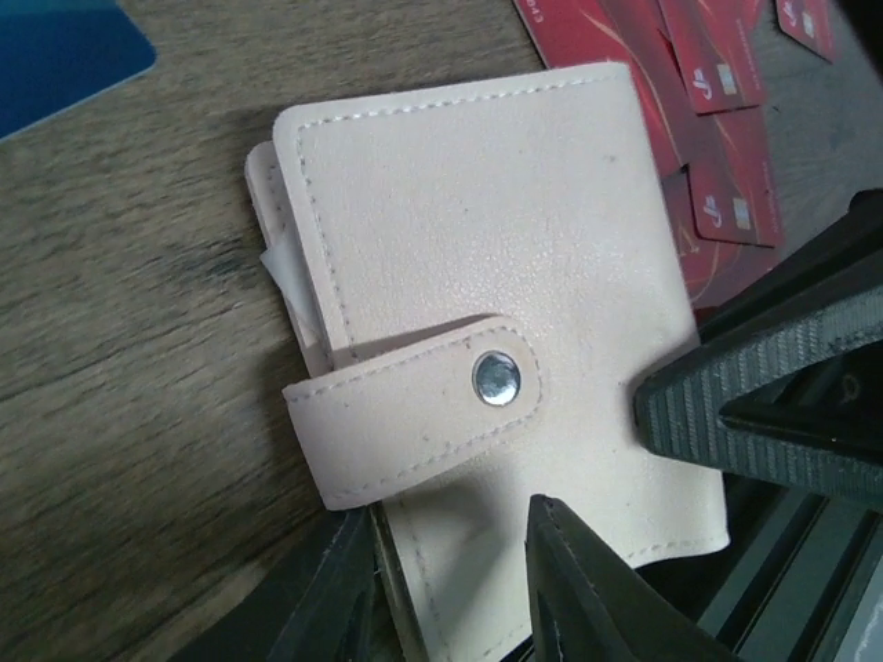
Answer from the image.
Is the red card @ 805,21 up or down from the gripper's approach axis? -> In the tool frame, the vertical direction toward the red card @ 805,21 is up.
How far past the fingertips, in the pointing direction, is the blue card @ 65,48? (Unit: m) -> Approximately 0.022 metres.
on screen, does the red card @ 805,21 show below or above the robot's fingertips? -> The red card @ 805,21 appears above the robot's fingertips in the image.
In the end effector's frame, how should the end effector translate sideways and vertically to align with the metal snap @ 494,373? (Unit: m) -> You'd move 0.008 metres to the right and 0.027 metres up.
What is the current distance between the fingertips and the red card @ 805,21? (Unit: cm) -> It's 27.7 centimetres.
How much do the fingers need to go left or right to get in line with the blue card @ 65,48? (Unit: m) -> About 0.060 metres to the left.
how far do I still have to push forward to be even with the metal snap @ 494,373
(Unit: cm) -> The metal snap @ 494,373 is 1.0 centimetres ahead.
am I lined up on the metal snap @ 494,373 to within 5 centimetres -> yes
